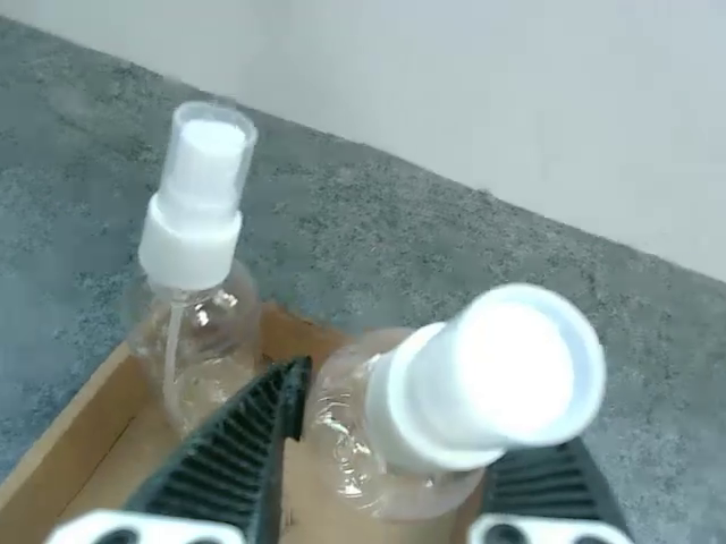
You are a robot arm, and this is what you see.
Prompt: Work out how far the spot at pixel (623,210) is from the camera's viewpoint.
Response: 30.1 cm

Prompt: Would you say the spot at pixel (326,41) is behind the held bottle seen at (353,443), depth-wise, from the camera's view?
Response: yes

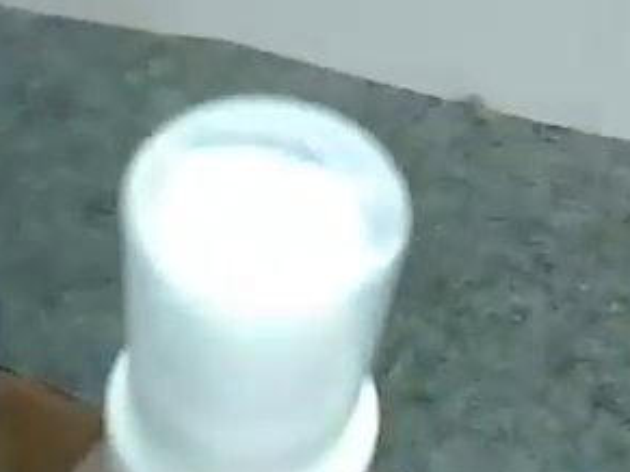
Prompt: Work out how far the spot at pixel (224,5) is from the camera's viewpoint.
Response: 28.9 cm

Prompt: Would you say the spot at pixel (553,124) is behind the spot at pixel (605,328), depth-wise, from the camera's view?
Response: yes

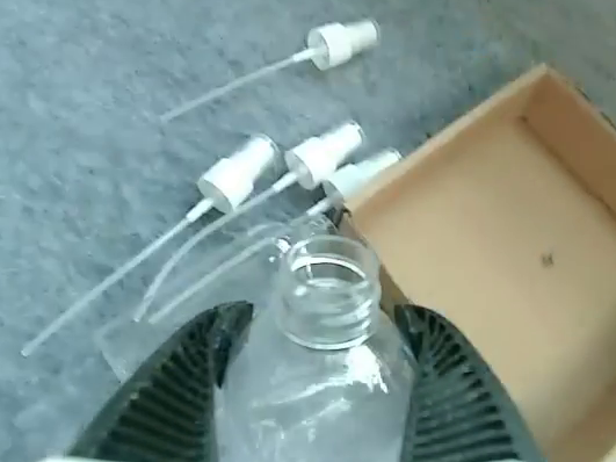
Prompt: Work out how far the cardboard box seen at (534,252) is from the camera's viewpoint.
Response: 28.1 cm

Prompt: Would you say the spot at pixel (151,49) is behind the spot at pixel (166,441), depth-wise, from the camera's view?
Response: yes

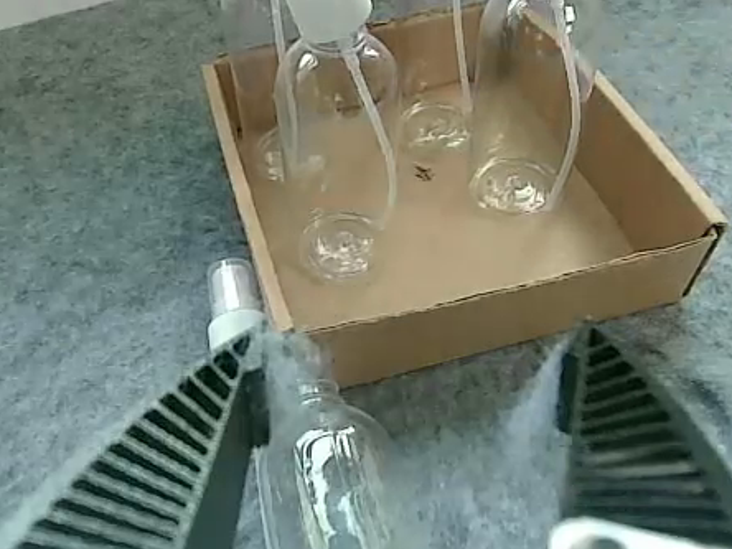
Prompt: Work out how far the cardboard box seen at (523,310) is from the camera's viewpoint.
Response: 25.3 cm

Prompt: Would you say the spot at pixel (175,482) is behind the spot at pixel (144,302), depth-wise, from the camera's view?
Response: no

